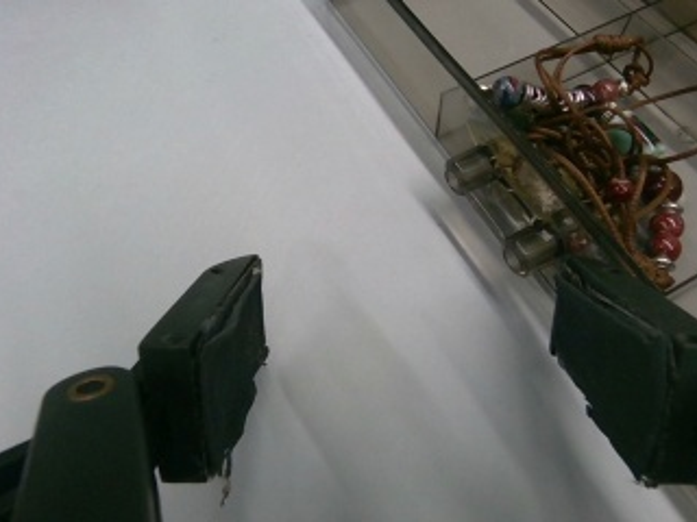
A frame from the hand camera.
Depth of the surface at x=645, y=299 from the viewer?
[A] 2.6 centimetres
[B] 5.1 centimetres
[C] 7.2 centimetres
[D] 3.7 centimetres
[C]
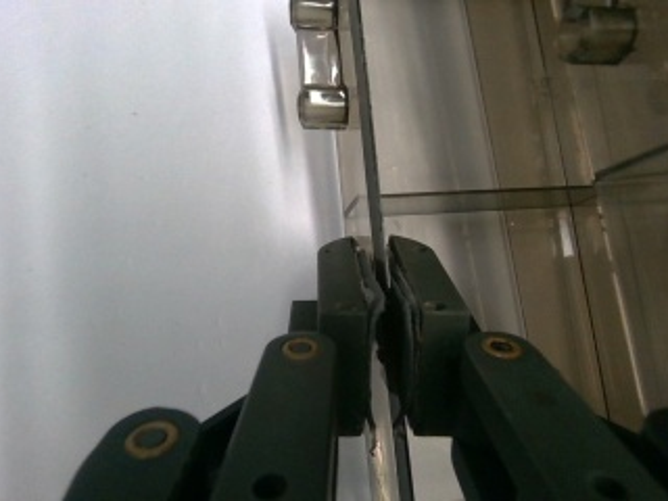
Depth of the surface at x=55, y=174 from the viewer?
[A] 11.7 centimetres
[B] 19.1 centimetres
[A]
